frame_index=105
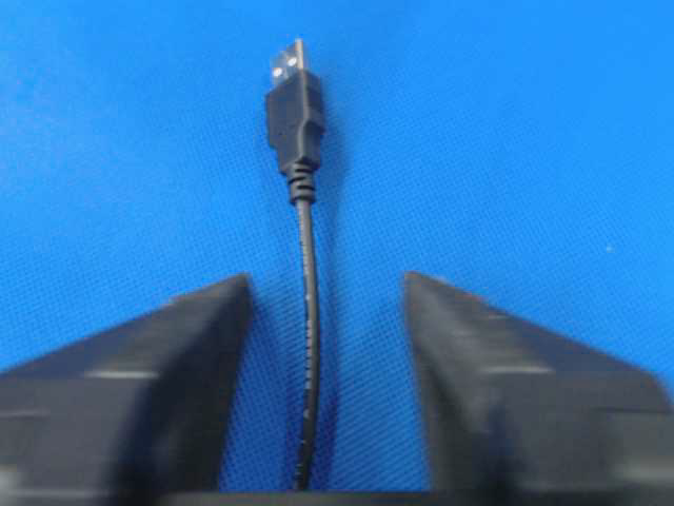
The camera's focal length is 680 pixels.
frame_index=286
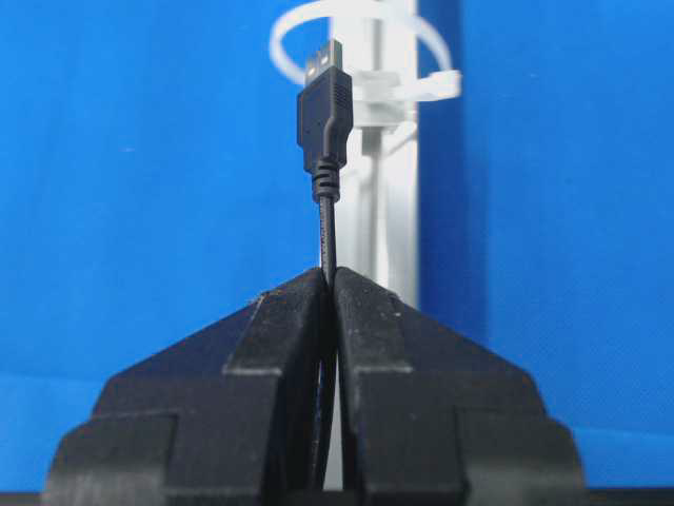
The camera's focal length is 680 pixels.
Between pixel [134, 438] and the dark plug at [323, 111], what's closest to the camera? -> Pixel [134, 438]
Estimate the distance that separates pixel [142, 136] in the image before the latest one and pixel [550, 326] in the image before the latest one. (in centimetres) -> 11.5 cm
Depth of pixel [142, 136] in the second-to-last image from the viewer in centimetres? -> 18.2 cm
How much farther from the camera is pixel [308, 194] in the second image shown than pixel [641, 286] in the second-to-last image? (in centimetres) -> 7.3 cm
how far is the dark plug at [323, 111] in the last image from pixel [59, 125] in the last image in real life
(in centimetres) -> 13.0 cm
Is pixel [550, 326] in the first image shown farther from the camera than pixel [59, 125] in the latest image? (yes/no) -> No
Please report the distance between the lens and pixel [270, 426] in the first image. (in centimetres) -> 15.4 cm
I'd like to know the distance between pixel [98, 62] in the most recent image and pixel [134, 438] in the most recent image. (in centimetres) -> 22.6 cm
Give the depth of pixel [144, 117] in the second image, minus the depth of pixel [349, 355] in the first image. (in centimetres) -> 9.3 cm
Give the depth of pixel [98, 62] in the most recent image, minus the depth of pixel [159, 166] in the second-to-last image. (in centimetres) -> 8.3 cm
